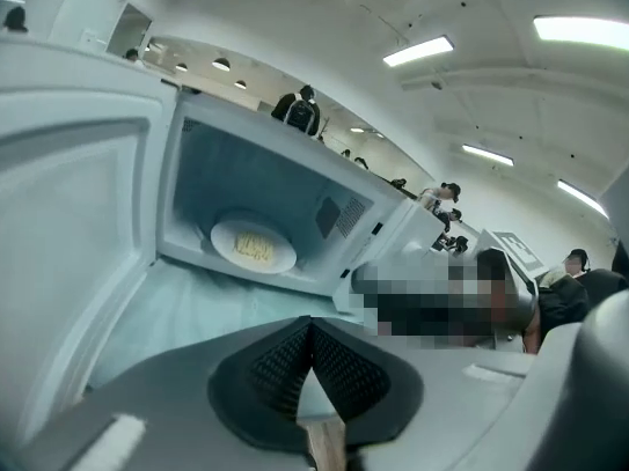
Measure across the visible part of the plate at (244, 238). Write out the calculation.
True size ≈ 15.5 cm
Edge pixels: (215, 224), (294, 264)
Size in pixels = sqrt((294 - 215)^2 + (264 - 224)^2) = 89 px
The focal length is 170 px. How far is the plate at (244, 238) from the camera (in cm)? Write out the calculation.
Distance from the camera = focal length * true size / size in pixels = 170 * 15.5 / 89 = 29.6 cm
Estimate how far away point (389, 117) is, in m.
3.593
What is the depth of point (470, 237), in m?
3.610
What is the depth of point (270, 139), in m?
0.181
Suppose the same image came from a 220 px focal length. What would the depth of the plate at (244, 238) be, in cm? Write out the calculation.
Distance from the camera = focal length * true size / size in pixels = 220 * 15.5 / 89 = 38.3 cm
